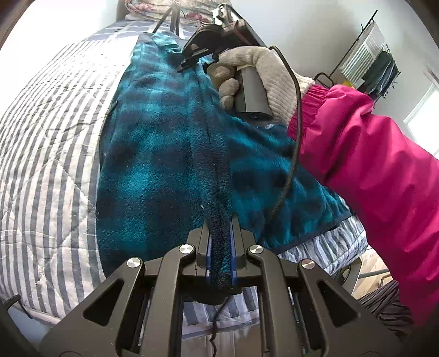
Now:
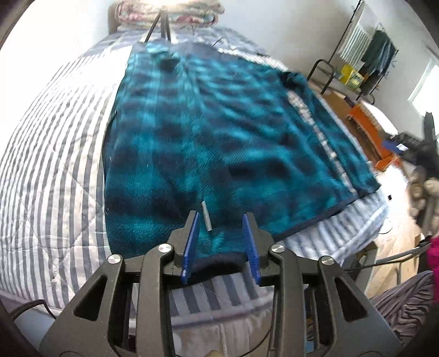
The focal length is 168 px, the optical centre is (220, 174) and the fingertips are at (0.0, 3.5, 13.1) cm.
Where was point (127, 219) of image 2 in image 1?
[118, 222]
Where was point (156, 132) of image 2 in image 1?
[160, 128]
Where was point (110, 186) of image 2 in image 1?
[104, 183]
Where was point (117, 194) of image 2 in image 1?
[110, 193]
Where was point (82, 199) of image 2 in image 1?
[72, 194]
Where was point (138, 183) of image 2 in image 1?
[133, 183]
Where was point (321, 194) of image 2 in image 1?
[319, 209]
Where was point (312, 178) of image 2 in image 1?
[312, 193]
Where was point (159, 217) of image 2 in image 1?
[152, 223]
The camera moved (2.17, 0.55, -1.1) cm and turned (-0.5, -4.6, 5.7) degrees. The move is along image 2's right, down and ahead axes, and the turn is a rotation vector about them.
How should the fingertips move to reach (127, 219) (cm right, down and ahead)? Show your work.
Same point in image 1: (118, 222)
Lens distortion: too large to triangulate
Depth ≈ 14.5 cm
Right of the camera ≈ -9.3 cm
Down from the camera ≈ 4.5 cm
Offset = (right, down, depth) - fingertips = (-9.3, 4.5, 14.5) - (0.0, 3.5, 13.1) = (-9.3, 1.0, 1.4) cm
Between the fingers? no
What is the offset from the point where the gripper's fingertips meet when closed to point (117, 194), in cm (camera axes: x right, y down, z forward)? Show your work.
Same point in image 1: (110, 193)
Lens distortion: too large to triangulate
Depth ≈ 15.1 cm
Right of the camera ≈ -10.8 cm
Down from the camera ≈ 2.1 cm
Offset = (right, down, depth) - fingertips = (-10.8, 2.1, 15.1) - (0.0, 3.5, 13.1) = (-10.8, -1.4, 2.0) cm
Between the fingers? no
